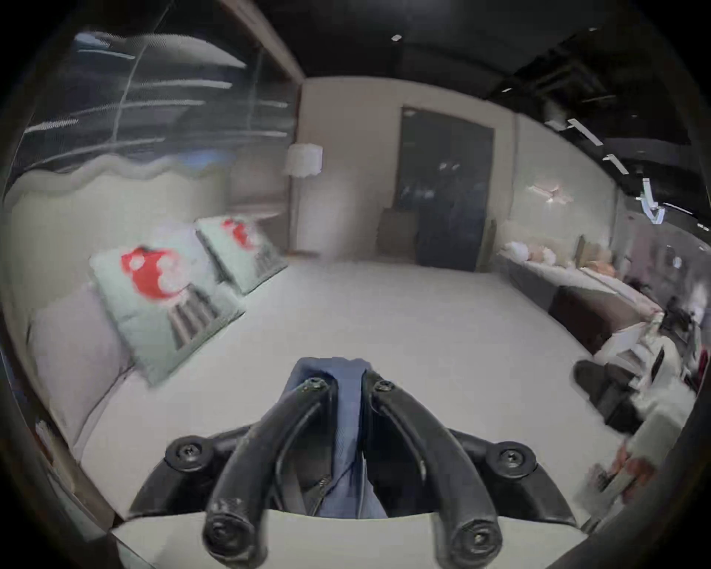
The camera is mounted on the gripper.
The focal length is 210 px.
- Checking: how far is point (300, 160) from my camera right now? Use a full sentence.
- The depth of point (300, 160) is 180.9 centimetres.
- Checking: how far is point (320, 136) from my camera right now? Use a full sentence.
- The depth of point (320, 136) is 234.6 centimetres.
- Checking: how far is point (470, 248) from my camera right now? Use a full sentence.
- The depth of point (470, 248) is 285.2 centimetres.
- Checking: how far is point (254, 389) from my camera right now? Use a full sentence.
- The depth of point (254, 389) is 39.9 centimetres.
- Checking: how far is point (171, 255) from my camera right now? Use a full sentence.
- The depth of point (171, 255) is 47.7 centimetres.
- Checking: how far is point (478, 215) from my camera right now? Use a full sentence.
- The depth of point (478, 215) is 265.5 centimetres.
